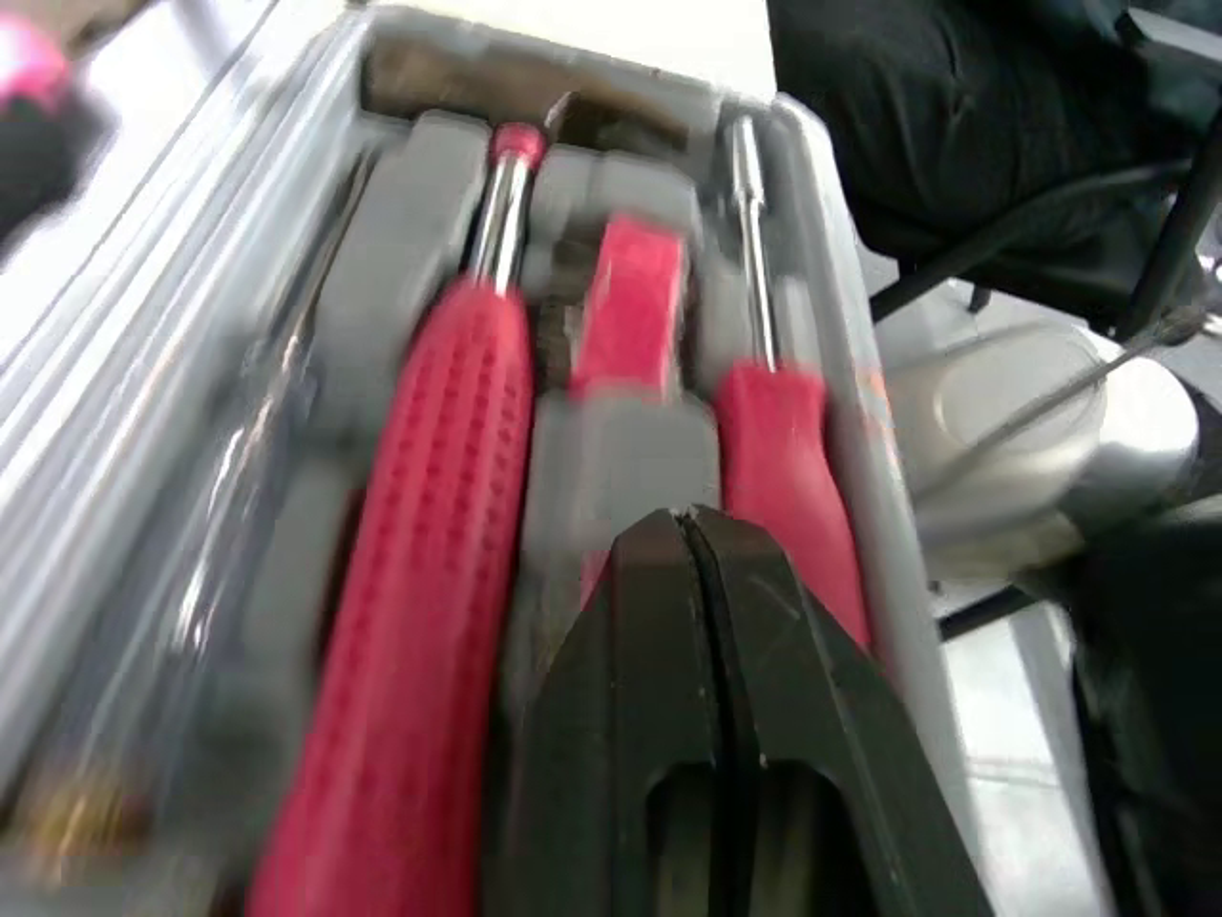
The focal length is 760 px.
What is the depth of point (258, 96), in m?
0.15
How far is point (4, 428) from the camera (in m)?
0.09
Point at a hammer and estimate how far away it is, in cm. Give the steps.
Location: (413, 77)
Edges: (366, 68), (680, 120)
Span in the image = sqrt((680 - 366)^2 + (120 - 68)^2) = 318 px
True span: about 7.2 cm
Distance = focal length * true span / span in the image = 760 * 7.2 / 318 = 17.2 cm
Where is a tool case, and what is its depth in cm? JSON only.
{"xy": [188, 428], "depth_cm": 10.3}
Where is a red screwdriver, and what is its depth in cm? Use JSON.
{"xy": [778, 486], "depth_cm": 11.9}
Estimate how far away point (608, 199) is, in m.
0.15
